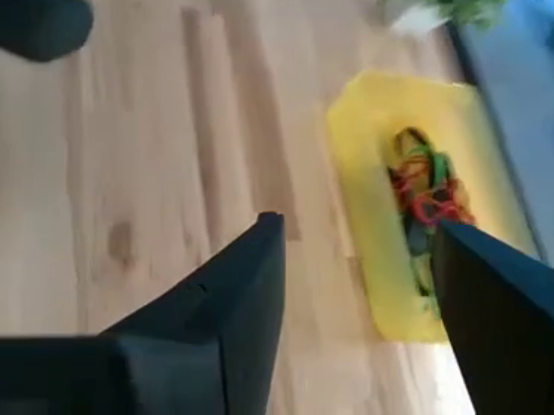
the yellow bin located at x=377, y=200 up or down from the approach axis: Down.
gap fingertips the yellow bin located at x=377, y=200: 0.32 m.
